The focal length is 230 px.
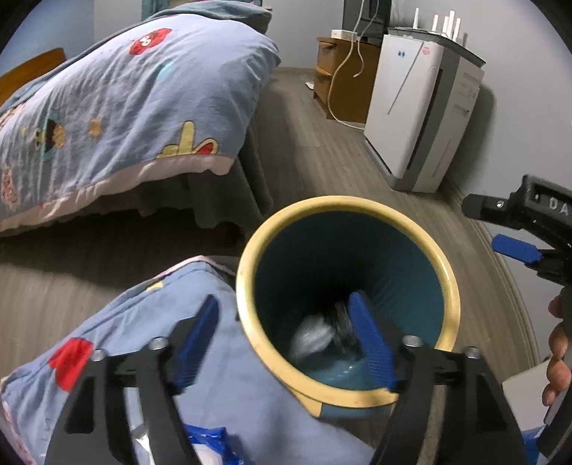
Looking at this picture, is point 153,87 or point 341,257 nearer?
point 153,87

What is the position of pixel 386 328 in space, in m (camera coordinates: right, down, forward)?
(0.041, 0.039, 0.081)

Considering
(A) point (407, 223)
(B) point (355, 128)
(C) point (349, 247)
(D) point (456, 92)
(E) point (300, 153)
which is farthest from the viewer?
(B) point (355, 128)

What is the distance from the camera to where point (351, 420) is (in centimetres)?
14.2

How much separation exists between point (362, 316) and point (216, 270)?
0.222m

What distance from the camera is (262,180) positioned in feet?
1.527

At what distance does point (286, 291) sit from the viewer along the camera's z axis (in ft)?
1.232

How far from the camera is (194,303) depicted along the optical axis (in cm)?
22.3

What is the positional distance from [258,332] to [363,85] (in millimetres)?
1289

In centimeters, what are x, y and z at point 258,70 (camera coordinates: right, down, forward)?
(-3.4, -20.3, 23.4)

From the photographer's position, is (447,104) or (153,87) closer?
(153,87)

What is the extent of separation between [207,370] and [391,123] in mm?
904

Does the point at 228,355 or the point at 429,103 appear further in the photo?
the point at 429,103

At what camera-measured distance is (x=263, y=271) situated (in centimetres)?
25.9

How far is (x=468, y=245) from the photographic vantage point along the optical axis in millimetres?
625

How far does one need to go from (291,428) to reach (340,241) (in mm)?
262

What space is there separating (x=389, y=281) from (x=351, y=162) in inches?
26.08

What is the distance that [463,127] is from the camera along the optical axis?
1.845ft

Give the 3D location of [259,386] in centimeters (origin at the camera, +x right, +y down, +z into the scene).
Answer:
(-2.5, 14.2, 17.5)

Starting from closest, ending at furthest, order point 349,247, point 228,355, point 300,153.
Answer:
point 228,355 → point 349,247 → point 300,153

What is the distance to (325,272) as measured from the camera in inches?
15.48

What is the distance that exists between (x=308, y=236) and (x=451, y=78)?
0.677 m

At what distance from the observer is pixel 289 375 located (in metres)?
0.162
